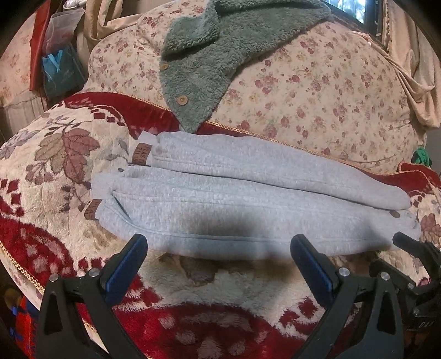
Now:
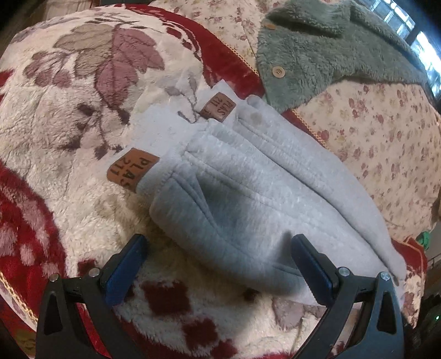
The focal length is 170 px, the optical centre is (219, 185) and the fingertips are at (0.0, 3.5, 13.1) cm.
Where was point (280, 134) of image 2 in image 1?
[176, 152]
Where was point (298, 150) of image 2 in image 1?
[192, 155]
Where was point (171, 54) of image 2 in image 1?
[101, 134]
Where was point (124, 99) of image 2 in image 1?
[83, 175]
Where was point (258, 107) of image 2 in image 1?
[160, 141]
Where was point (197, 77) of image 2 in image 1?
[125, 139]
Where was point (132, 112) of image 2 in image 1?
[91, 181]
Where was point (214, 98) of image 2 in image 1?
[136, 149]
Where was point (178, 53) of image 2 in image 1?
[106, 130]
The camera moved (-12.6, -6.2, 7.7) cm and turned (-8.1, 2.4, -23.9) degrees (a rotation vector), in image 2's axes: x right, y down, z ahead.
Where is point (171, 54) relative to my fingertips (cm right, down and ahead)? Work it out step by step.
Same point in image 1: (101, 134)
Lens distortion: too large to triangulate
Depth ≈ 18.5 cm
Right of the camera ≈ -6.9 cm
Down from the camera ≈ -18.9 cm
From the fingertips = (right, down, depth) − fingertips = (-6.9, -18.9, 18.5) − (0.0, 3.5, 13.1) = (-6.9, -22.4, 5.4) cm
Between the fingers? no
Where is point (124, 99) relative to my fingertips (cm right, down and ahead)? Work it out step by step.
Same point in image 1: (83, 175)
Lens distortion: too large to triangulate
Depth ≈ 14.2 cm
Right of the camera ≈ -10.0 cm
Down from the camera ≈ -9.1 cm
From the fingertips = (right, down, depth) − fingertips = (-10.0, -9.1, 14.2) − (0.0, 3.5, 13.1) = (-10.0, -12.6, 1.1) cm
Between the fingers? no
